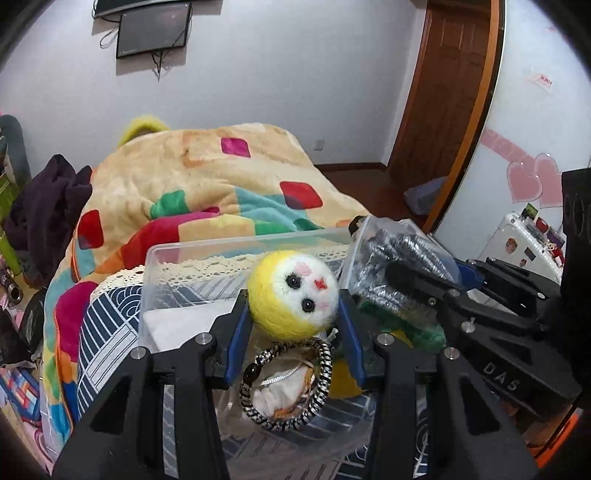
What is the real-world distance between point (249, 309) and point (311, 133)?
68.25 inches

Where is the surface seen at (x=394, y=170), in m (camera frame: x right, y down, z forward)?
(0.998, -0.693, 2.065)

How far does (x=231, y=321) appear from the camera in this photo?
8.7 cm

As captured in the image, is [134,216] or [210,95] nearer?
[134,216]

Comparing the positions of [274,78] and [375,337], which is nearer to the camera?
[375,337]

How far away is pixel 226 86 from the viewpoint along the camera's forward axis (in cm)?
108.5

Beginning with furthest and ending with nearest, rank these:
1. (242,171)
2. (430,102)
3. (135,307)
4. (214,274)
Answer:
(430,102) > (242,171) > (214,274) > (135,307)

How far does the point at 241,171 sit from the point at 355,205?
282mm

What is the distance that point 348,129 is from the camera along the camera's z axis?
1.735 meters

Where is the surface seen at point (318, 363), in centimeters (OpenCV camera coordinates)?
(1.3, 6.9, 11.3)

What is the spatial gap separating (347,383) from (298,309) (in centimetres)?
6.1

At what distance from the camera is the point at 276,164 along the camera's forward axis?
61.6cm

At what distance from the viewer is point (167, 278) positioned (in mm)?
213

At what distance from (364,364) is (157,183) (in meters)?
0.555

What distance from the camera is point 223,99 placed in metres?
1.137

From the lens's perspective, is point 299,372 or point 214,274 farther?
point 214,274

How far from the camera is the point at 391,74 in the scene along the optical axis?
149.0 cm

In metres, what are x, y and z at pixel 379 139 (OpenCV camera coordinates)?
(0.823, -0.983, 1.980)

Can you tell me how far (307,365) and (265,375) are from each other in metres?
0.025

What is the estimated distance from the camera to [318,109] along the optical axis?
1.482 m

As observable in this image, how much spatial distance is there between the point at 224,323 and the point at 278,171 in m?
0.532

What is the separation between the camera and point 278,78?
118.8 centimetres

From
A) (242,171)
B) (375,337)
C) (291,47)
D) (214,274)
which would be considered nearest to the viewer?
(375,337)
